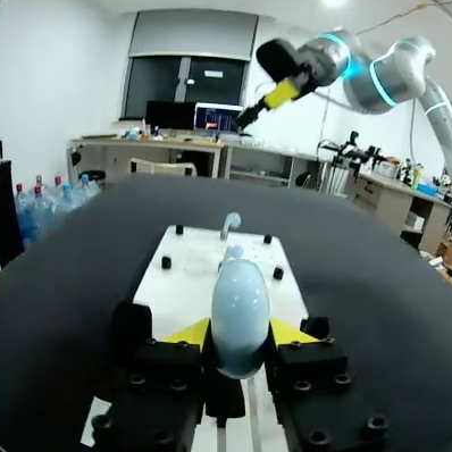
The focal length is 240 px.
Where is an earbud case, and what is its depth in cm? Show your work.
Location: (240, 309)
Opposite edges: (211, 319), (268, 319)
Size in the image = 268 - 211 = 57 px
Real size ≈ 2.6 cm
Depth = focal length × real size / size in the image = 240 × 2.6 / 57 = 10.9 cm
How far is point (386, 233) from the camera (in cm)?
47.0
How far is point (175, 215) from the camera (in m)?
0.391
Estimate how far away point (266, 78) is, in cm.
251.0
